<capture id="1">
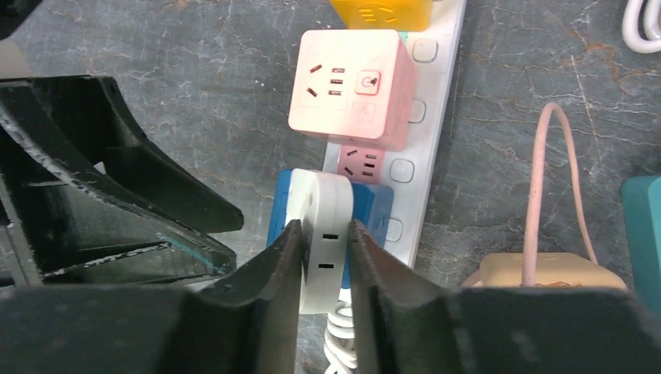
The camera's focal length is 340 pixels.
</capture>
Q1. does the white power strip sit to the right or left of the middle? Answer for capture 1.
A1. right

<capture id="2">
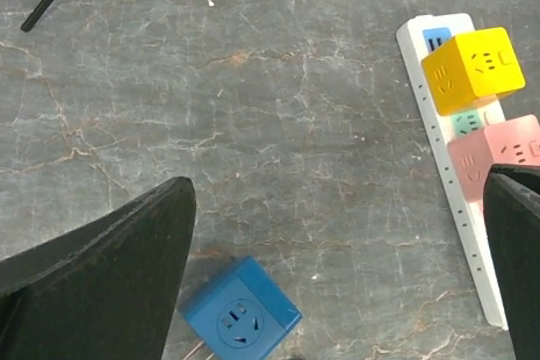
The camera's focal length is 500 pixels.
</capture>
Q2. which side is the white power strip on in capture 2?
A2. right

